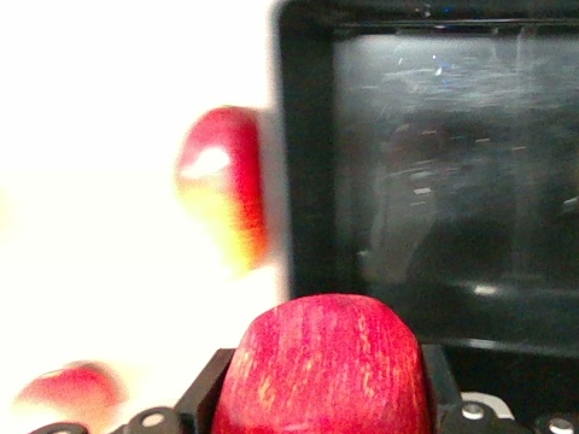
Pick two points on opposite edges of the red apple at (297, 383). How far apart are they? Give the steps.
True span ~ 5.6 cm
Endpoints: (224, 384), (426, 383)
Span in the image = sqrt((426 - 224)**2 + (384 - 383)**2) = 202 px
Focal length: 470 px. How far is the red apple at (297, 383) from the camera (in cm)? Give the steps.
Distance = focal length * true span / span in the image = 470 * 5.6 / 202 = 13.0 cm
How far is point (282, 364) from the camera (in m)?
0.129
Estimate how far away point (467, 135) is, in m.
0.292
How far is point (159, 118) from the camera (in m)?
0.327
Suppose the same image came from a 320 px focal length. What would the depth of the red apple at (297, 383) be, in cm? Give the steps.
Distance = focal length * true span / span in the image = 320 * 5.6 / 202 = 8.9 cm
